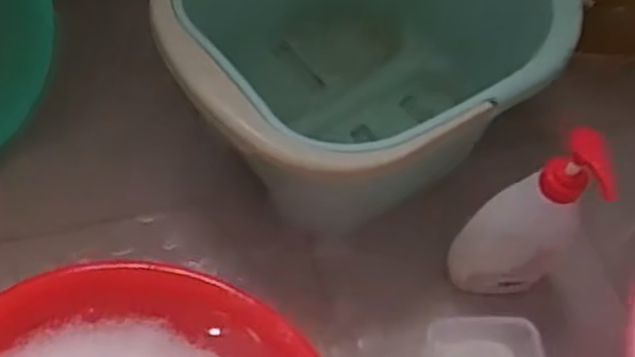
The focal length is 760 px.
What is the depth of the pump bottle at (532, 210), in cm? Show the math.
Endpoints: (454, 286), (604, 137)
True size ~ 18.9 cm
Apparent size = sqrt((604 - 454)**2 + (286 - 137)**2) = 211 px
Depth = focal length * true size / apparent size = 760 * 18.9 / 211 = 68.1 cm
